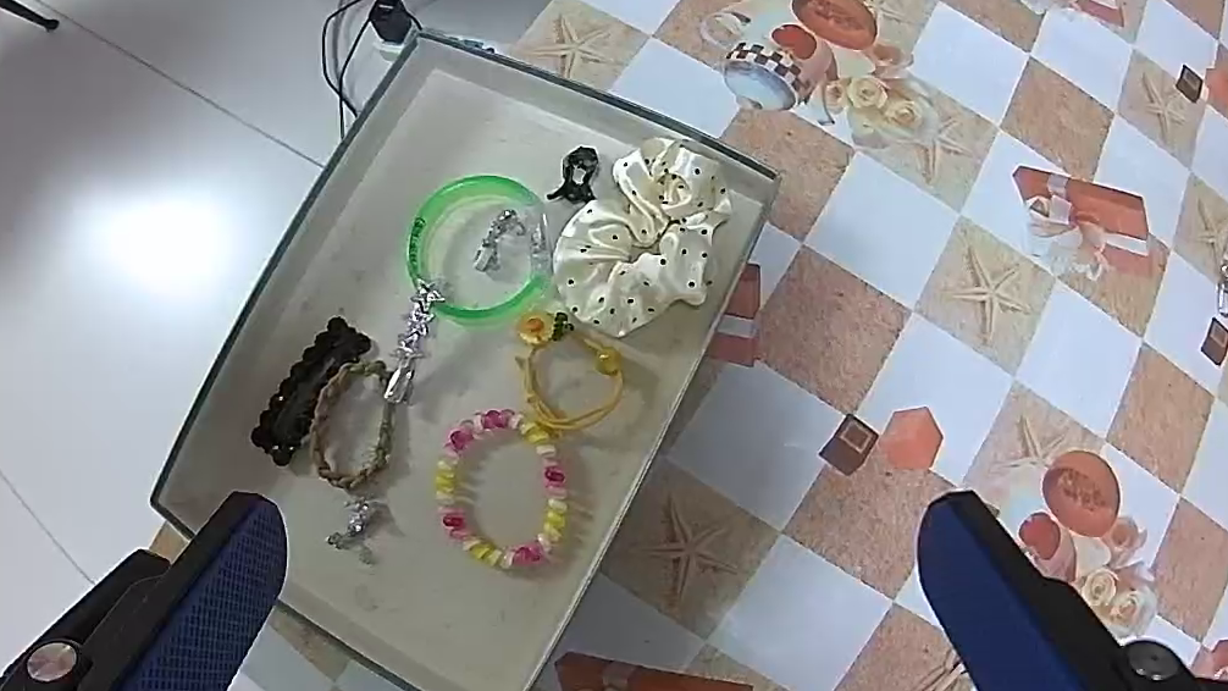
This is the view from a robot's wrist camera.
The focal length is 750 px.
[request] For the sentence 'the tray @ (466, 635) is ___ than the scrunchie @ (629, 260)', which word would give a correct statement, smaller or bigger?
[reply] Bigger
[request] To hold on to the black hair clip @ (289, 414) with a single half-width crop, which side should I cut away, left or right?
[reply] Right
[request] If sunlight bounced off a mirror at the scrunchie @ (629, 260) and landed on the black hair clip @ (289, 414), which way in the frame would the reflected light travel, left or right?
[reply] Left
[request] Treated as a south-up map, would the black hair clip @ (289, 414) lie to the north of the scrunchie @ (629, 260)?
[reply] Yes
